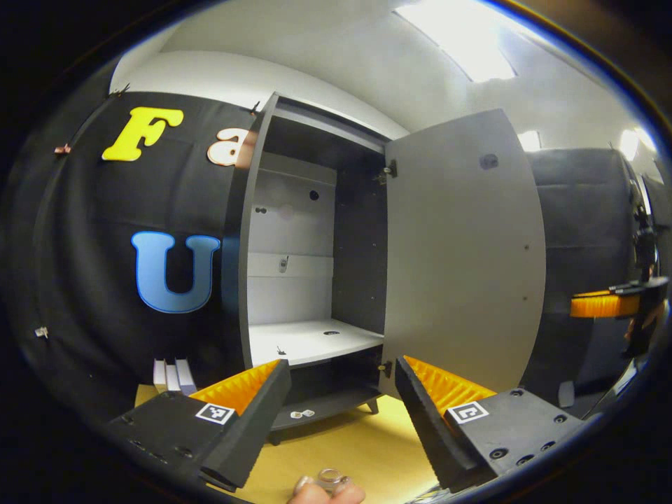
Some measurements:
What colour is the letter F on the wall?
Bright yellow
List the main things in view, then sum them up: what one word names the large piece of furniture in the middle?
Cabinet
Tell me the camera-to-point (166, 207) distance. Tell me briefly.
Seen from the camera, point (166, 207) lies at a depth of 0.604 m.
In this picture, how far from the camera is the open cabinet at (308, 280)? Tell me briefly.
The open cabinet at (308, 280) is at a depth of 0.732 m.
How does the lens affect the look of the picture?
The wide fisheye lens bends straight lines and leaves dark, rounded edges around the picture.
